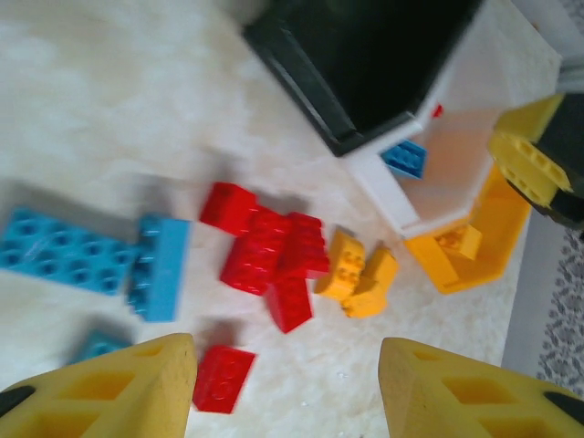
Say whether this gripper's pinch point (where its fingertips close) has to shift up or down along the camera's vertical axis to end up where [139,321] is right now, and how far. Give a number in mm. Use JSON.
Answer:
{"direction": "down", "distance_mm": 33}

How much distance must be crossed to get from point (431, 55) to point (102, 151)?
248mm

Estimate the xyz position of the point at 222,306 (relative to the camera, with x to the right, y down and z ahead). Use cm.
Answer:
(-4.9, 6.5, 27.8)

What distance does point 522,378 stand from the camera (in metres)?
0.069

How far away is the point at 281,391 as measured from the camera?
1.076 ft

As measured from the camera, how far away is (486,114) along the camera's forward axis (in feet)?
1.228

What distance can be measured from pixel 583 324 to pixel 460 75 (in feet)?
1.747

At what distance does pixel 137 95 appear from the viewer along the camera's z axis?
8.64 inches

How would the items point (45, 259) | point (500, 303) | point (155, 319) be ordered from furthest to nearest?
point (500, 303), point (155, 319), point (45, 259)

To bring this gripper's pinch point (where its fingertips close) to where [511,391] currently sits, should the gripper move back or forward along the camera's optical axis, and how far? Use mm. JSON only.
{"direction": "back", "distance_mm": 29}

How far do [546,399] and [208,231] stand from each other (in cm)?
22.6

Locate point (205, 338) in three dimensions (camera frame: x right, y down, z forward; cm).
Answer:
(-6.1, 8.8, 27.3)

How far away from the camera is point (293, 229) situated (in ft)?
0.923

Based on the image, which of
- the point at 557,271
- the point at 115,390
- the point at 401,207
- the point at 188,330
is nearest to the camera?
the point at 115,390

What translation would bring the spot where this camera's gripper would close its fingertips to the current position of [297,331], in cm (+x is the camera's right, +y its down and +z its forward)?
(0.9, 6.6, 23.6)

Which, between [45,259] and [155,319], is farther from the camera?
[155,319]

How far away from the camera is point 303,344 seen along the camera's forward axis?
1.104 ft

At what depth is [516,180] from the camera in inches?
10.63

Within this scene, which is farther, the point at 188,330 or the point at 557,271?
the point at 557,271

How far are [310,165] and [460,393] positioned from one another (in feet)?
0.833

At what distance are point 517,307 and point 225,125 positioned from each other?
69.5 centimetres

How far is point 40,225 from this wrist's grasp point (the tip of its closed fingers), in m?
0.157

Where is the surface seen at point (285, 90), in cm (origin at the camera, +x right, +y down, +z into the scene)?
(-0.1, -9.4, 25.7)

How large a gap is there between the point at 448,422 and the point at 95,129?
0.223m

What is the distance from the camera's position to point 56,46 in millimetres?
192

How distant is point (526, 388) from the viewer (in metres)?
0.065
